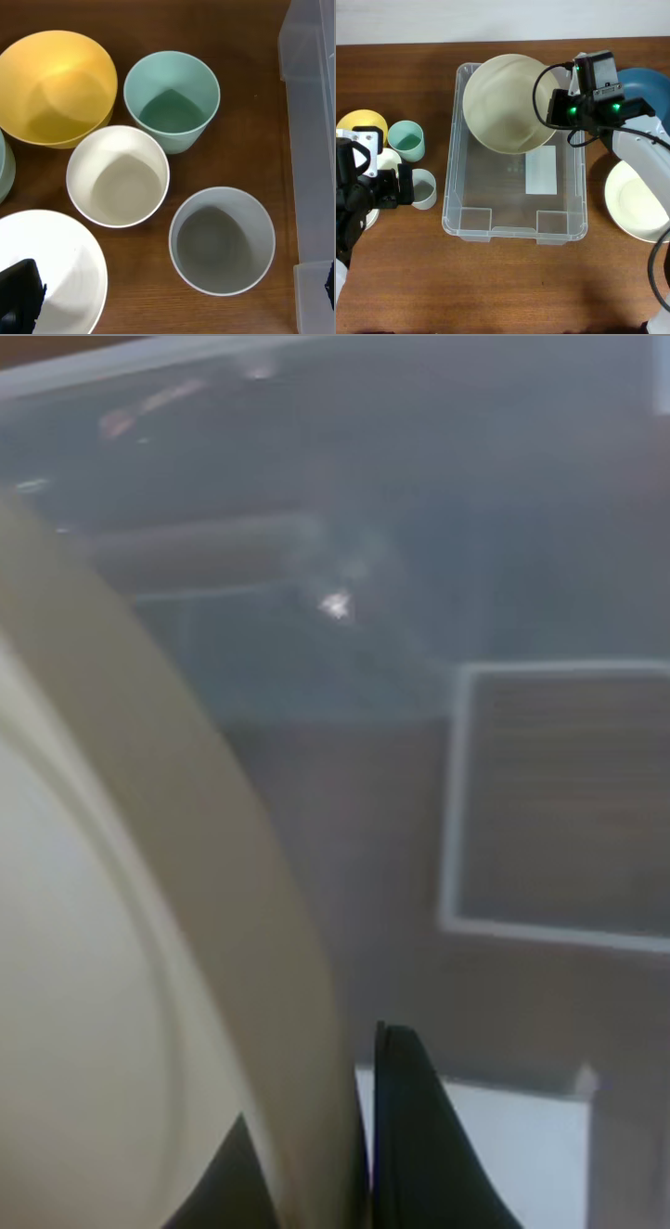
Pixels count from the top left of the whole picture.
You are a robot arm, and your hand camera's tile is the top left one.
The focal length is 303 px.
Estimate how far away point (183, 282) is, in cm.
28.4
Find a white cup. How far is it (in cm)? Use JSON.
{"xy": [118, 177], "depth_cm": 30.3}
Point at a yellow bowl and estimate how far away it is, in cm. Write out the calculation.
Pixel: (53, 88)
Opposite edges: (40, 145), (63, 31)
Span in the image = √((63 − 40)² + (145 − 31)²) = 116 px
Actual span ≈ 11.5 cm
Depth = focal length × actual span / span in the image = 303 × 11.5 / 116 = 30.0 cm
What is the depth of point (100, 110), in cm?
32.3
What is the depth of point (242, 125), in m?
0.333
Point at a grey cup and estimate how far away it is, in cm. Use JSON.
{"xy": [221, 240], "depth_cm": 29.3}
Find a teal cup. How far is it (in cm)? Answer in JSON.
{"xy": [171, 100], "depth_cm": 31.7}
